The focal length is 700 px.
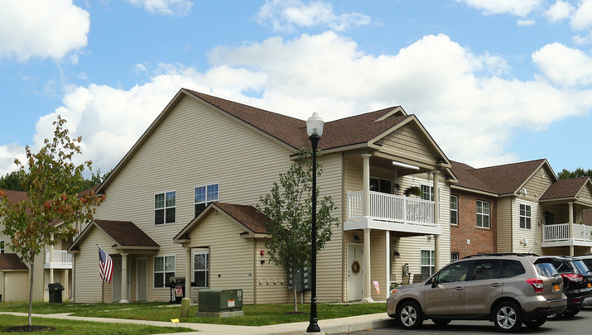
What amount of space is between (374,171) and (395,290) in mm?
11933

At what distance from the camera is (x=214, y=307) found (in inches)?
783

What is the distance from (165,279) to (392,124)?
12926 millimetres

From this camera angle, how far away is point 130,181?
3594 cm

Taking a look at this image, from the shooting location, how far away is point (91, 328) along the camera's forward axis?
15.3 metres

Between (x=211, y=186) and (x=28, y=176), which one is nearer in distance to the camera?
(x=28, y=176)

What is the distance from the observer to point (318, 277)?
2723cm

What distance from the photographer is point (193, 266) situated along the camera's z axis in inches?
1177

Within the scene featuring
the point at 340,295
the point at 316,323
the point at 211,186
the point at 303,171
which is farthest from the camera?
the point at 211,186

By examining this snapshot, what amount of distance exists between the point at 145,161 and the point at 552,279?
23685 millimetres

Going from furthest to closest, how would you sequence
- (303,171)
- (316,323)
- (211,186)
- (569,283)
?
(211,186)
(303,171)
(569,283)
(316,323)

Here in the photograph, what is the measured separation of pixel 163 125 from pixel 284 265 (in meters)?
14.7

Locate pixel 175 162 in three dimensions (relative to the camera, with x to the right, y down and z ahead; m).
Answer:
(-5.70, -0.21, 33.48)

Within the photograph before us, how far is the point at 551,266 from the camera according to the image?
16247 mm

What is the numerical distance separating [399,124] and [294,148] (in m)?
4.26

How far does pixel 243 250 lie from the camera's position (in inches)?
1064

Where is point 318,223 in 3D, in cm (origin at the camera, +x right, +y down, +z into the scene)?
(67, 167, 2065)

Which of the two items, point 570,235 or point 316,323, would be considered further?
point 570,235

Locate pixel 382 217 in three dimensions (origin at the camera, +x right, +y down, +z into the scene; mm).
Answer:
(3330, 1949, 26748)

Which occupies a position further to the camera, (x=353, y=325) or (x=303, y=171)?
(x=303, y=171)

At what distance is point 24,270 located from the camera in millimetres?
48290

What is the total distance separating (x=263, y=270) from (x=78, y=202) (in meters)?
12.1

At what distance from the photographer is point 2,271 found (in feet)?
154
